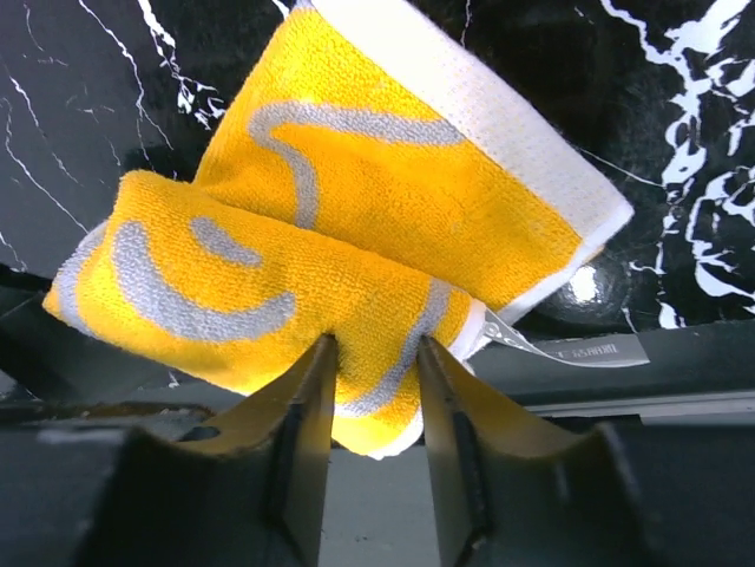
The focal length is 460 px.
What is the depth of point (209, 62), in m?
0.159
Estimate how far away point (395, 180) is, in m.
0.146
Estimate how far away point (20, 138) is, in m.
0.199
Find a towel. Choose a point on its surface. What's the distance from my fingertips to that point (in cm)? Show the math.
Where the fingertips would meet: pixel (376, 349), depth ≈ 14.9 cm
Towel: pixel (381, 194), depth ≈ 14.8 cm
Forward = object depth - fingertip depth = 14.8 - 14.9 = -0.1 cm
Right of the fingertips ≈ 0.2 cm
Down from the fingertips ≈ -4.9 cm
Straight-line distance = √(forward² + right² + down²) = √((-0.1)² + 0.2² + (-4.9)²) = 4.9 cm
